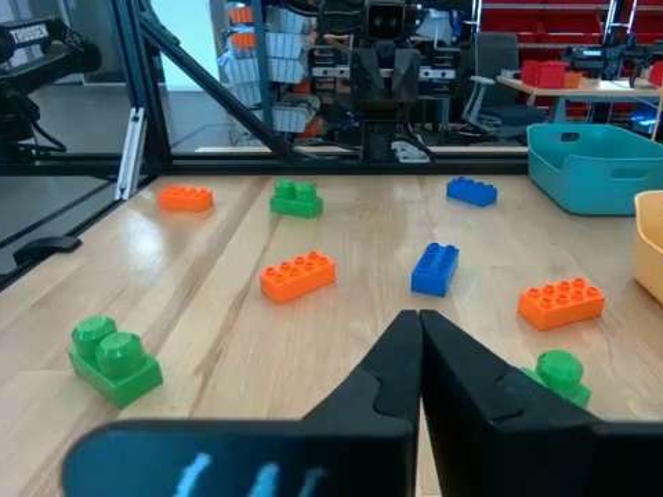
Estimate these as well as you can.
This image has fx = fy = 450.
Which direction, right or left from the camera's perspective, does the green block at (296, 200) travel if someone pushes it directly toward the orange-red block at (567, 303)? right
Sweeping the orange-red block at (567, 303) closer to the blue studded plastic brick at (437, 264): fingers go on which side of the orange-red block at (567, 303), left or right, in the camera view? right
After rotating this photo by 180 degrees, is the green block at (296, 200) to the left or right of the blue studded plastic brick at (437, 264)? right
